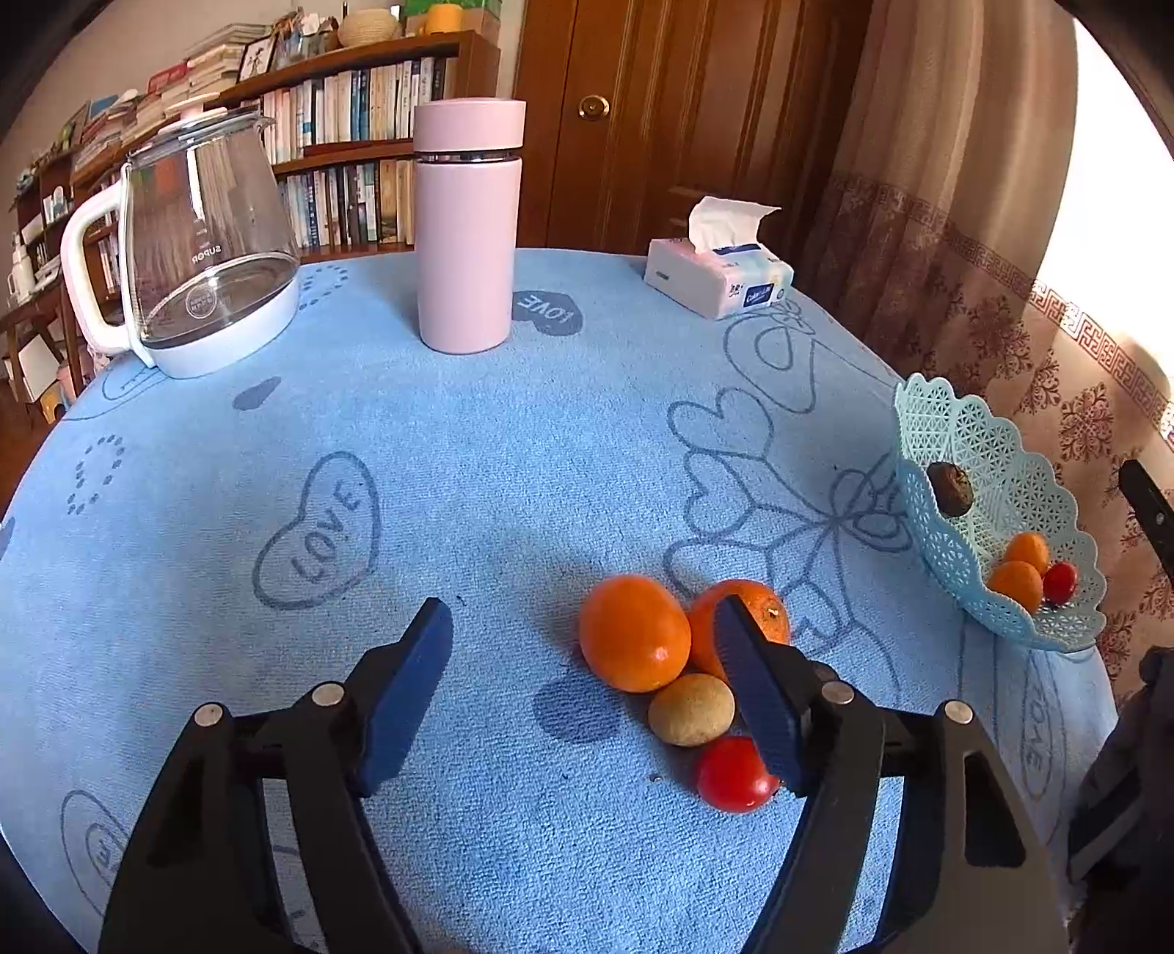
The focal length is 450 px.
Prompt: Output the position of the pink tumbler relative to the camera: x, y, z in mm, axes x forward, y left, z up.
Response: (180, 61, 179)

